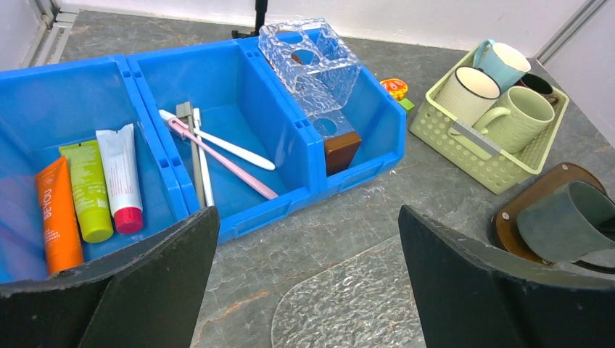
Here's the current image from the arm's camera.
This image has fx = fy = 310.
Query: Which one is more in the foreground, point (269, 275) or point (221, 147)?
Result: point (269, 275)
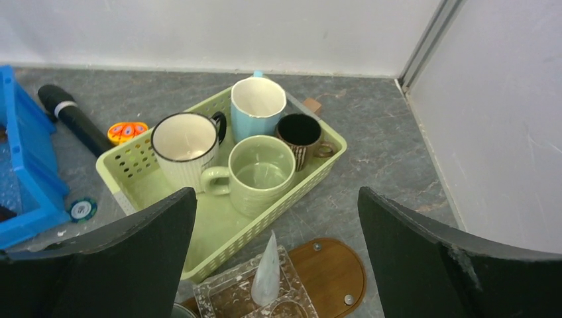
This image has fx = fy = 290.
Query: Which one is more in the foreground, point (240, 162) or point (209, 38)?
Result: point (240, 162)
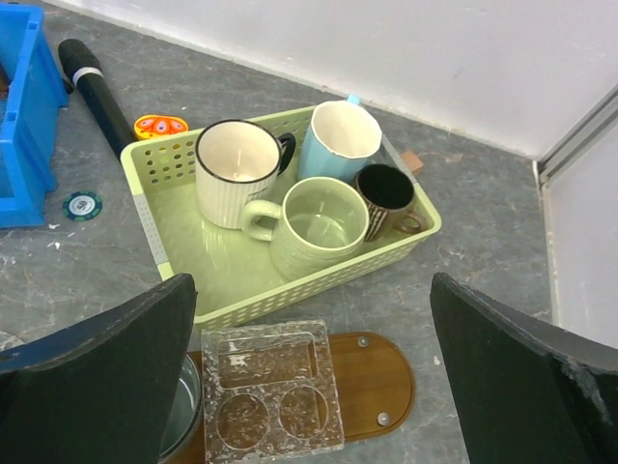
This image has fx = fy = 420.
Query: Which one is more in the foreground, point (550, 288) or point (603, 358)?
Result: point (603, 358)
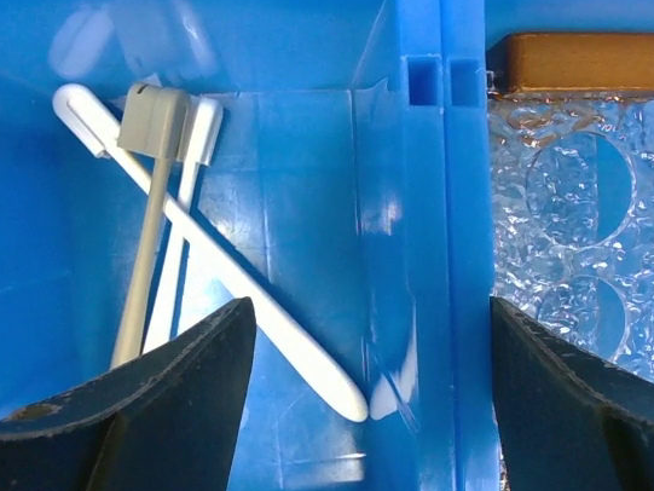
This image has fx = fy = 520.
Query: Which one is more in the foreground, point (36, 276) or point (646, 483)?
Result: point (646, 483)
